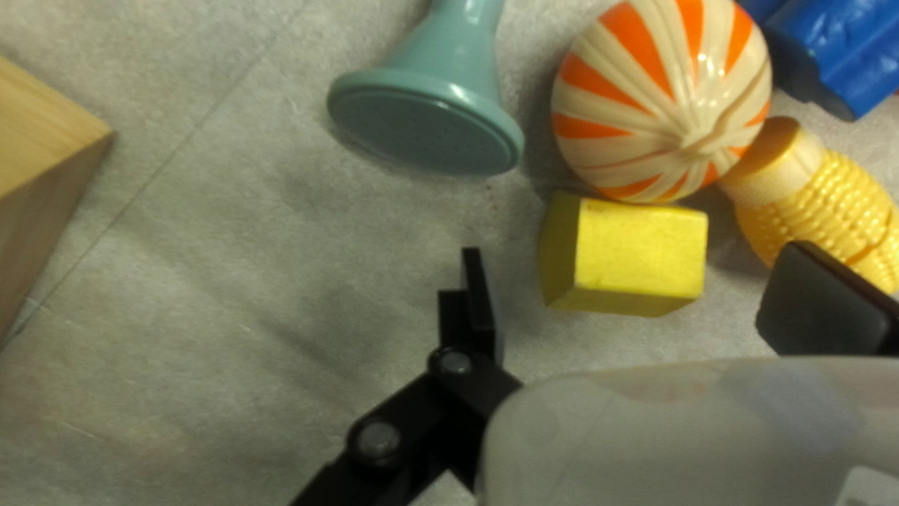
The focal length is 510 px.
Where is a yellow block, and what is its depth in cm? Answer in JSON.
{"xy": [637, 248], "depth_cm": 14.4}
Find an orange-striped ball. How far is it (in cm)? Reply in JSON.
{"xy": [655, 93], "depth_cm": 11.3}
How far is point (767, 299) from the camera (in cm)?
14.9
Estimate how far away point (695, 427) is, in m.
0.072
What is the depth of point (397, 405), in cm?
10.7
